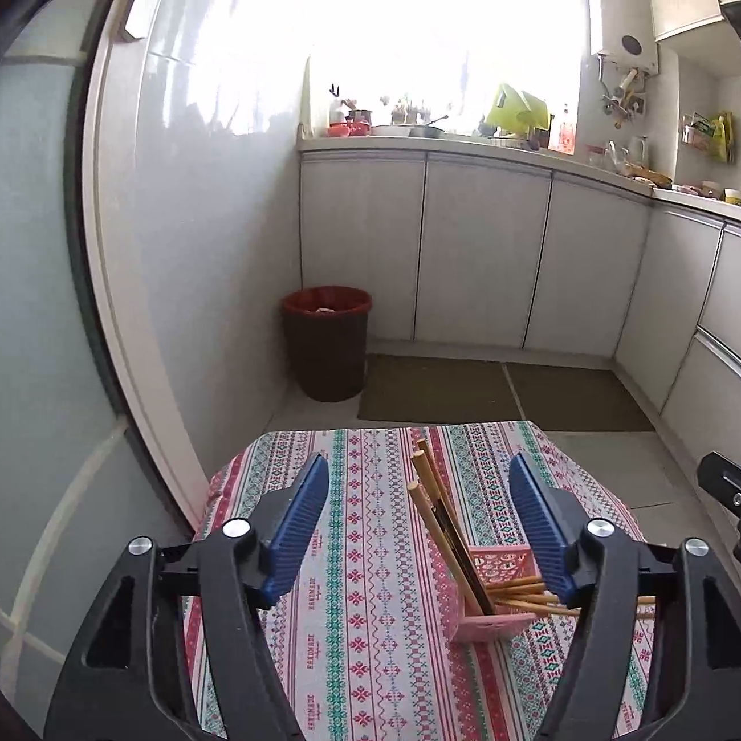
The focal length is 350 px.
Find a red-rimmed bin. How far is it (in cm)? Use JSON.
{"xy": [324, 320], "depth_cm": 89.6}
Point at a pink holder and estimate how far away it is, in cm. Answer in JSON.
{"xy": [499, 564], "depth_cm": 29.9}
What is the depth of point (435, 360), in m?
1.283
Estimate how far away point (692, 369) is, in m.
0.793
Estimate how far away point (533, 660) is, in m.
0.258
